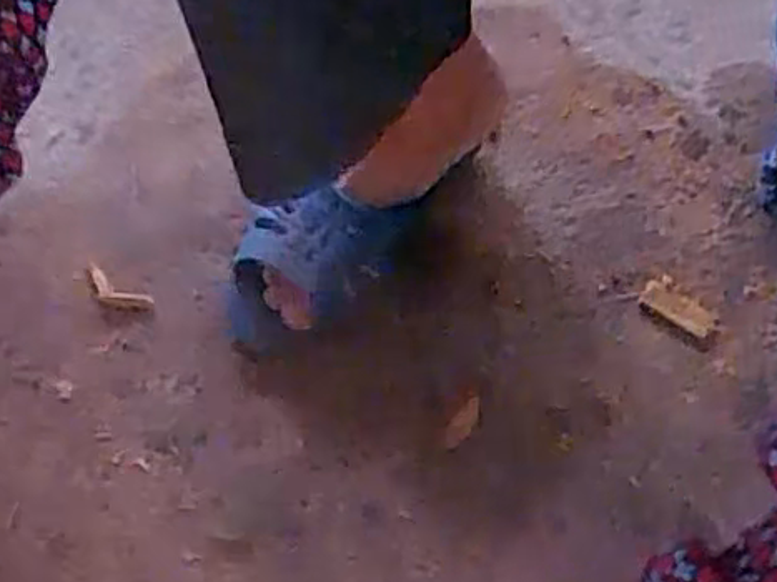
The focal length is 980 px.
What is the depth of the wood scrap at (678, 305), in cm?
60.4
